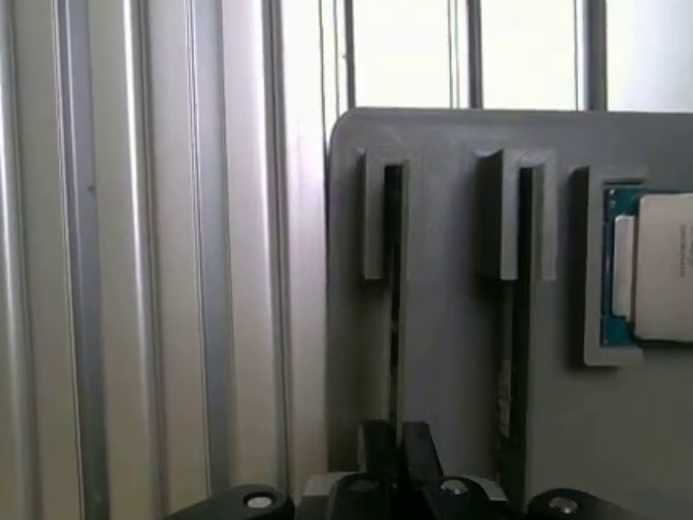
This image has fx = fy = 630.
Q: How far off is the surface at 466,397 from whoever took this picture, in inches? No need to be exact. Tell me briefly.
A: The surface at 466,397 is at a depth of 7 in.
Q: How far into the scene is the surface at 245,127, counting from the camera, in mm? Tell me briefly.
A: The surface at 245,127 is at a depth of 194 mm.
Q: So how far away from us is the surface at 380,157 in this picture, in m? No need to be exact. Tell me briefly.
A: The camera is separated from the surface at 380,157 by 0.17 m.
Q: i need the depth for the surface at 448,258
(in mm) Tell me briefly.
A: The z-distance from the camera to the surface at 448,258 is 188 mm.
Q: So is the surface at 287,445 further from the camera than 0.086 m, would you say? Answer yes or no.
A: Yes
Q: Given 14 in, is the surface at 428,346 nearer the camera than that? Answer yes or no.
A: Yes
